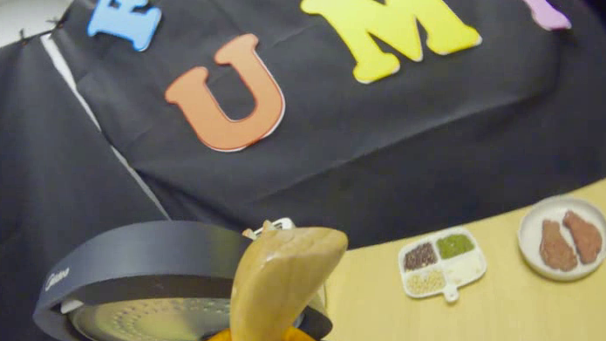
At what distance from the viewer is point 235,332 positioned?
0.280ft

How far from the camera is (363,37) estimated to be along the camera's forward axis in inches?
22.11

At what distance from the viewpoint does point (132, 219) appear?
0.729m

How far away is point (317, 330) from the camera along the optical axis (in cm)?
17.3

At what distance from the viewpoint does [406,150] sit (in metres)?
0.628

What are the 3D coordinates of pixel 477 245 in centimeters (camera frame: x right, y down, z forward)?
(35.0, 14.3, 45.1)

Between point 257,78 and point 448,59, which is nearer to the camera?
point 448,59

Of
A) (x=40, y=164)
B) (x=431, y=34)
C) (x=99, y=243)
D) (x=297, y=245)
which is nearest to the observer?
(x=297, y=245)

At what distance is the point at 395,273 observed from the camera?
51.2 cm

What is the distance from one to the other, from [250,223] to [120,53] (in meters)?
0.683

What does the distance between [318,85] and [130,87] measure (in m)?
0.506

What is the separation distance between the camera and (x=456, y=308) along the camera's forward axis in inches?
14.06

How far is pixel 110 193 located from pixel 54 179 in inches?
9.23

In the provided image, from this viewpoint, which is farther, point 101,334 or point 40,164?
point 40,164

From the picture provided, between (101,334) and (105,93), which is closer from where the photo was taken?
(101,334)

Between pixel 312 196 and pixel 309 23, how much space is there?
490 millimetres

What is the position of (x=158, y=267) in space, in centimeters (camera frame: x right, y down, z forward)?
(-5.8, 4.3, 9.5)

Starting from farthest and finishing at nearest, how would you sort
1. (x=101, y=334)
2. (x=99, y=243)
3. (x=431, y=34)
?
(x=431, y=34) → (x=101, y=334) → (x=99, y=243)

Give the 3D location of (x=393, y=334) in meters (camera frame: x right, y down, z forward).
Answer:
(0.165, 0.292, 0.368)

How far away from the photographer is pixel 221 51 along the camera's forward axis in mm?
621

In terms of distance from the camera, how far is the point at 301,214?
2.405 feet

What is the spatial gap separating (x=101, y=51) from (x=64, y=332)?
0.827 m

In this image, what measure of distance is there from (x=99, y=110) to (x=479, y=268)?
40.01 inches
